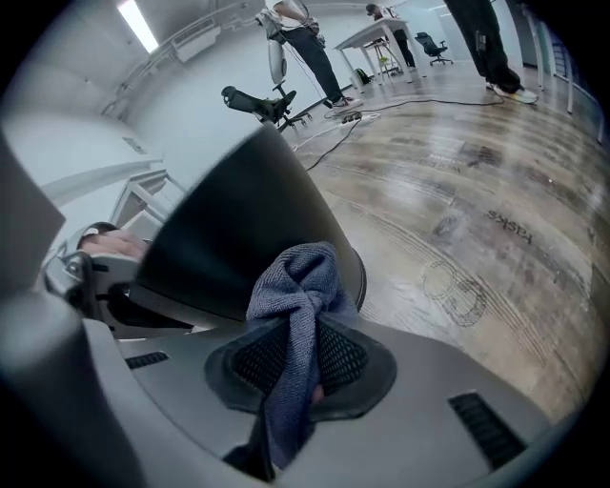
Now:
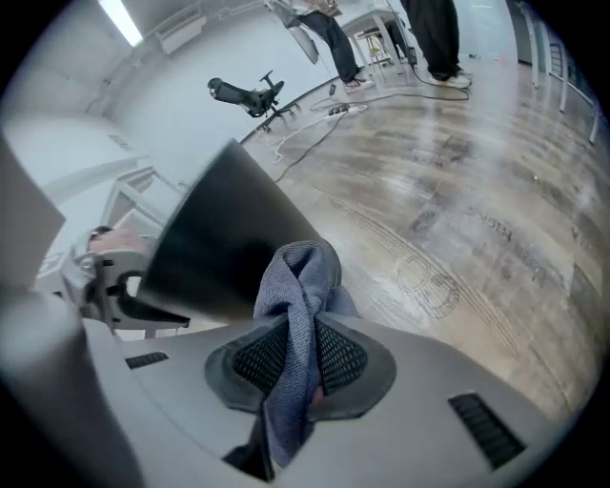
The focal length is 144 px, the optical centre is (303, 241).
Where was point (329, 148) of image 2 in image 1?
[343, 154]
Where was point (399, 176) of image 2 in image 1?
[418, 181]
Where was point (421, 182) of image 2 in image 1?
[441, 187]
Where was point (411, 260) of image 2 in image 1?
[436, 266]
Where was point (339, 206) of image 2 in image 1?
[358, 210]
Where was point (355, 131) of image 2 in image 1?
[370, 137]
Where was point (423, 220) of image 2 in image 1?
[446, 225]
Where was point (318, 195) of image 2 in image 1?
[335, 200]
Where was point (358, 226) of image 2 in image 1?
[379, 231]
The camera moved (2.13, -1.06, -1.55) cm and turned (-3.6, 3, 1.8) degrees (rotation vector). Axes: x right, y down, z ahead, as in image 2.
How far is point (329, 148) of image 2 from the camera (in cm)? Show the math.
In image 1: (343, 154)
Lens distortion: too large to triangulate
Estimated depth ~ 54.1 cm
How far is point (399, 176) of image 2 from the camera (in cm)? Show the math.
In image 1: (418, 181)
Lens distortion: too large to triangulate
Estimated depth ~ 29.7 cm
